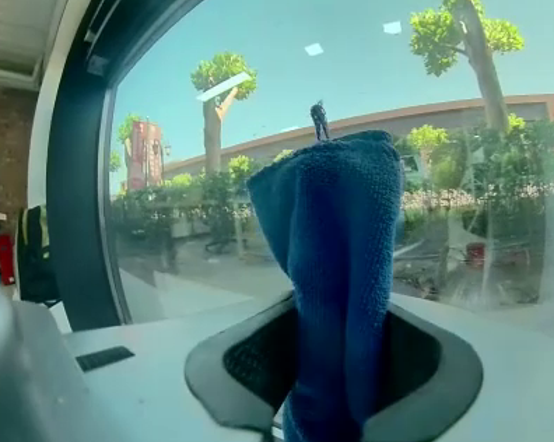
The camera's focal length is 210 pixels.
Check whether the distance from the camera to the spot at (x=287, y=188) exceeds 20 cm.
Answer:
No.
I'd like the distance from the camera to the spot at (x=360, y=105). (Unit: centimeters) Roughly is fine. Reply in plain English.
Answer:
From the viewpoint of this photo, the spot at (x=360, y=105) is 18 cm away.
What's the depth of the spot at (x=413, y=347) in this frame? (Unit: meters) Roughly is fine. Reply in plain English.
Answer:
The spot at (x=413, y=347) sits 0.06 m from the camera.
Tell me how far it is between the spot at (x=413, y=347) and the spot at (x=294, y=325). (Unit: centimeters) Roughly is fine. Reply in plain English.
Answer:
From the spot at (x=413, y=347) to the spot at (x=294, y=325) it is 5 cm.
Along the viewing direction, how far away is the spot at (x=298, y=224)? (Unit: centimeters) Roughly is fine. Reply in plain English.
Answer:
Seen from the camera, the spot at (x=298, y=224) lies at a depth of 9 cm.
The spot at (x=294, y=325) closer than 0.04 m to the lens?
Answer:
No.
